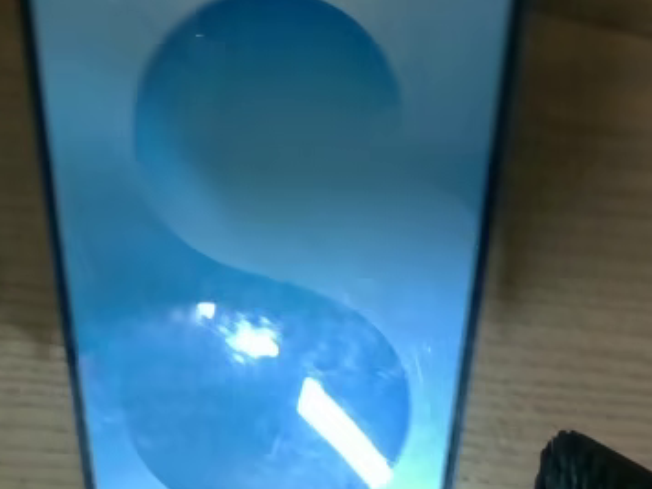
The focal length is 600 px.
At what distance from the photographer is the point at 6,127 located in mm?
98

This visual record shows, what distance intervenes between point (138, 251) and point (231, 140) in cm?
2.5

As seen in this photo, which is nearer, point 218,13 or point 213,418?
point 218,13

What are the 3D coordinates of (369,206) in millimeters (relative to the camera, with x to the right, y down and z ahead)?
(7, -6, 99)

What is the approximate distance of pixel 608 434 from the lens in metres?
0.13

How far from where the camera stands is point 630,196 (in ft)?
0.37

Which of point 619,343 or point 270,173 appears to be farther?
point 619,343

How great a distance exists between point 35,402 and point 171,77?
0.07 metres

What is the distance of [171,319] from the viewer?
0.341ft

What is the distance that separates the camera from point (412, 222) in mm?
101

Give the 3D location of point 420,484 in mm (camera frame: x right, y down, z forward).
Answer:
(19, 48, 121)

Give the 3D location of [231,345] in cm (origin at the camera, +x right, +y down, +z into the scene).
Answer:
(-1.7, 1.8, 10.7)

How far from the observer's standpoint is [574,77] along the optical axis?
104mm

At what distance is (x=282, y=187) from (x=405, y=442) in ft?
0.18

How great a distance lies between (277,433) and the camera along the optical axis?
114mm

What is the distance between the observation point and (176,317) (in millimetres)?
104

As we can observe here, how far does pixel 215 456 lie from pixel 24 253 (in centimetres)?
5.4

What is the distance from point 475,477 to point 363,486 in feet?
0.09

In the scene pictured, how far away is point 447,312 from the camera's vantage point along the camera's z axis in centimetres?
10.7

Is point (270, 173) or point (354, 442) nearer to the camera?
point (270, 173)
